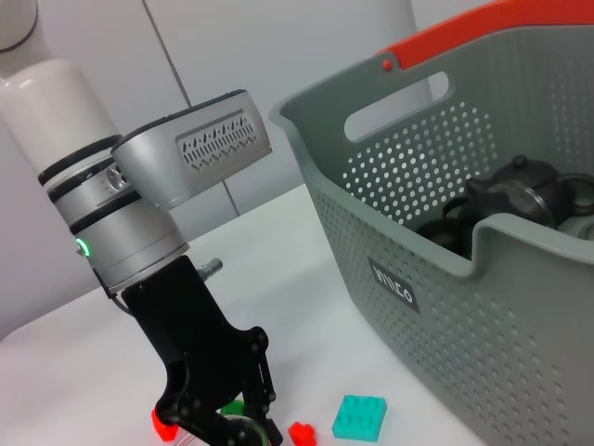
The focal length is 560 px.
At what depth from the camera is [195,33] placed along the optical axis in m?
0.70

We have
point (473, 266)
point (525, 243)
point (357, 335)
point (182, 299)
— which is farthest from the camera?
point (357, 335)

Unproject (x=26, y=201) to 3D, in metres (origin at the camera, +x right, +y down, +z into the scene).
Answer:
(-0.335, -0.030, 0.688)

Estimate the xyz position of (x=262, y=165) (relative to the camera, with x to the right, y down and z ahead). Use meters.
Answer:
(-0.058, -0.086, 0.801)

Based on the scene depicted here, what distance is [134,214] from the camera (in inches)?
13.23

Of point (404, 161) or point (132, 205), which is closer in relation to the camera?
point (132, 205)

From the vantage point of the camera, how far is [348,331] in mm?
496

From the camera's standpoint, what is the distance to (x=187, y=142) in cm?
30.6

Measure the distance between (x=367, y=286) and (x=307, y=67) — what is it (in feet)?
1.46

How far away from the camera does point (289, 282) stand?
1.945 feet

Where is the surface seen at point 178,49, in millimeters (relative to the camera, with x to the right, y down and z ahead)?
(-153, -218, 698)

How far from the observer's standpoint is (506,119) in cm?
55.0

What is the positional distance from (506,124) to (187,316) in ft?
1.22

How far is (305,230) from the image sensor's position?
2.232 feet

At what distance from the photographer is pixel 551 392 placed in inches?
9.84

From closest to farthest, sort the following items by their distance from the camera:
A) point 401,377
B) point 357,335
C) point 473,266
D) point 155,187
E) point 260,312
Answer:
point 473,266
point 155,187
point 401,377
point 357,335
point 260,312

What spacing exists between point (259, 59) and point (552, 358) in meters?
0.60

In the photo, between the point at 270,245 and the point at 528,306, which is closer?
the point at 528,306

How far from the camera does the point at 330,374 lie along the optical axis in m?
0.46

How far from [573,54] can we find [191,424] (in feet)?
1.34

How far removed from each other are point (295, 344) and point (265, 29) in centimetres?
42.9

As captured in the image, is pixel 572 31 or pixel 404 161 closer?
pixel 572 31

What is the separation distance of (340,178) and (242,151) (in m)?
0.19
